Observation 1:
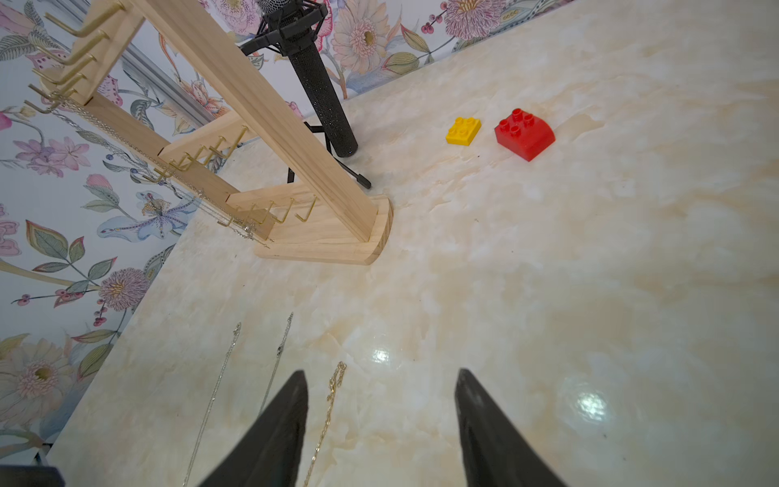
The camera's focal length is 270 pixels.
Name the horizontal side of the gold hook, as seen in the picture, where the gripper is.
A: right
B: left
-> A
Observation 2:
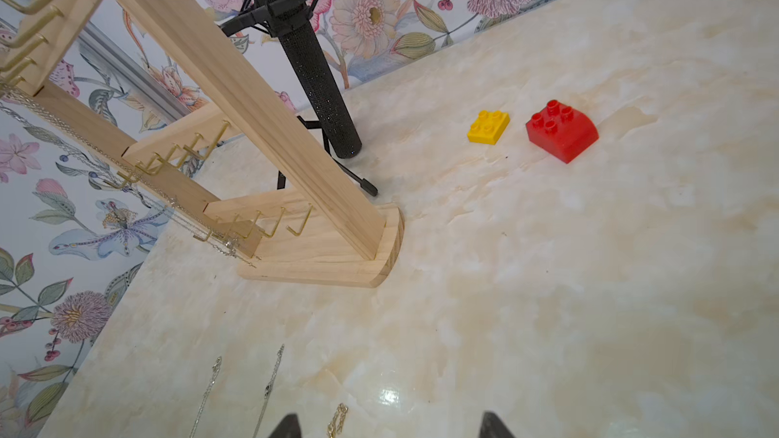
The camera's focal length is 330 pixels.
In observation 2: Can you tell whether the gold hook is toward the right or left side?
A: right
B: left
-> B
